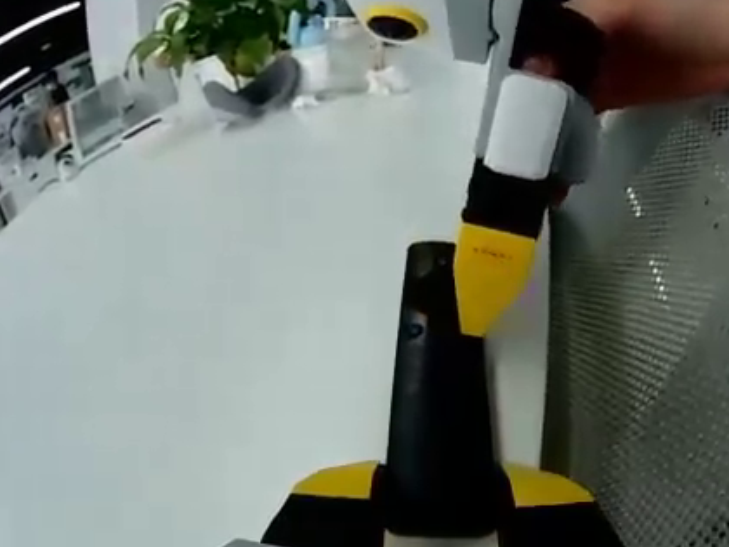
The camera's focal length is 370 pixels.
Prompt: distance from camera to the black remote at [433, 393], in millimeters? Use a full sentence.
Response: The camera is separated from the black remote at [433, 393] by 128 mm.

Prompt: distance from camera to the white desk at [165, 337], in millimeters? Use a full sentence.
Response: The camera is separated from the white desk at [165, 337] by 195 mm.

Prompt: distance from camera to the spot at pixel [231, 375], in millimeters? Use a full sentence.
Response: The camera is separated from the spot at pixel [231, 375] by 168 mm.

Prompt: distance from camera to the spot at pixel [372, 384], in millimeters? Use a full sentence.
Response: The camera is separated from the spot at pixel [372, 384] by 153 mm.

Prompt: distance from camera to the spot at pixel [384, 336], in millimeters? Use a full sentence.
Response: The camera is separated from the spot at pixel [384, 336] by 172 mm.

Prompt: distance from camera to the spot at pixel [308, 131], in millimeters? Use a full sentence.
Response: The camera is separated from the spot at pixel [308, 131] by 437 mm.

